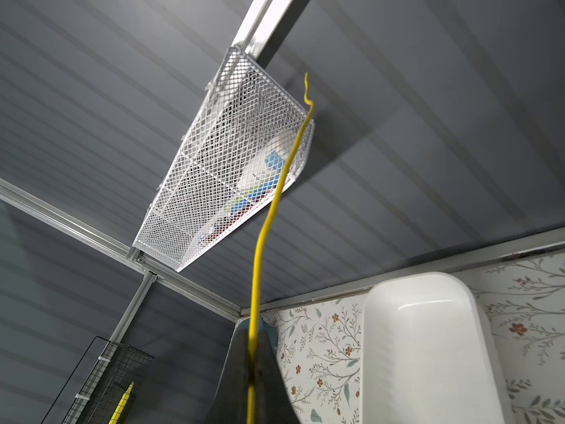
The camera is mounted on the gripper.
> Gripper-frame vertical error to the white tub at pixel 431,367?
down: 26.7 cm
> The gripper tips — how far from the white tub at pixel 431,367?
40.5 cm
